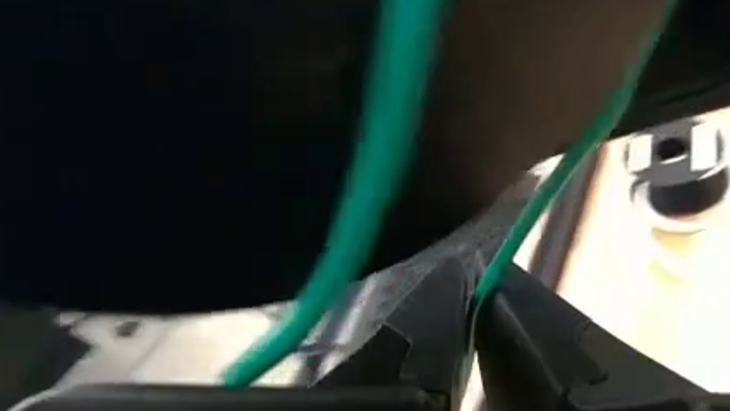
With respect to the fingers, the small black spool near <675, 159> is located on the right.
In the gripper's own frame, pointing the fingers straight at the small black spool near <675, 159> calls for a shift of 16.2 centimetres right and 5.9 centimetres down.
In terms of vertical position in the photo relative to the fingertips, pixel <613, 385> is further down.
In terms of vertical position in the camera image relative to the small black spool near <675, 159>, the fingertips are further down.
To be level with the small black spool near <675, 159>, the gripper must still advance 26.5 centimetres.
